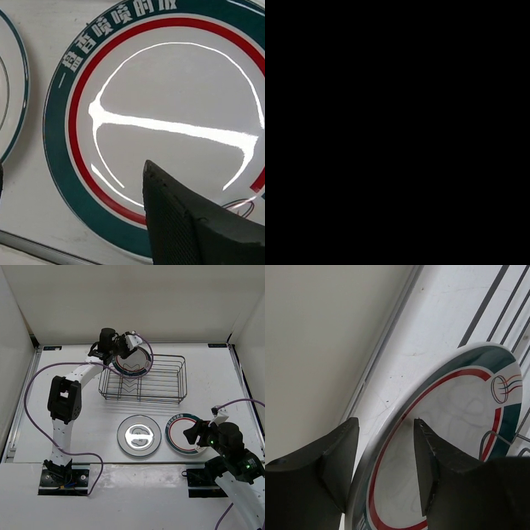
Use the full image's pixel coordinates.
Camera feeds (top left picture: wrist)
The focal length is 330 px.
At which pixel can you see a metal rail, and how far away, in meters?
[60,253], 0.282 meters

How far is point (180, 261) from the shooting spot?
95 mm

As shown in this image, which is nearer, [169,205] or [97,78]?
[169,205]

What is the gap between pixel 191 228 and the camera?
86 mm

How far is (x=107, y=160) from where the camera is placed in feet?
0.888

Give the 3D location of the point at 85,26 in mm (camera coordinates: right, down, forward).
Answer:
(-41, -93, 289)

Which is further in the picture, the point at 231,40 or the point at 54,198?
the point at 54,198

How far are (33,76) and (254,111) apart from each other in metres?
0.187

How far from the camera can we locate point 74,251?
27.6 cm

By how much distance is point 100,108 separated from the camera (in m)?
0.276

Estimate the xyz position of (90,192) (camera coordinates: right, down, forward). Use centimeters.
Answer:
(-3.3, 4.7, 26.1)

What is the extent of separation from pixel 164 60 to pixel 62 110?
0.090 meters

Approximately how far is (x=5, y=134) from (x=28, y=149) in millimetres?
26

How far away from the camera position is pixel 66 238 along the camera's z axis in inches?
10.97

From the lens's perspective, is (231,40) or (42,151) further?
(42,151)

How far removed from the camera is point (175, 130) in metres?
0.257

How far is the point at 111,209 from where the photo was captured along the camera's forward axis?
0.257 meters

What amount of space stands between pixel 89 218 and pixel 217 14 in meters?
0.176
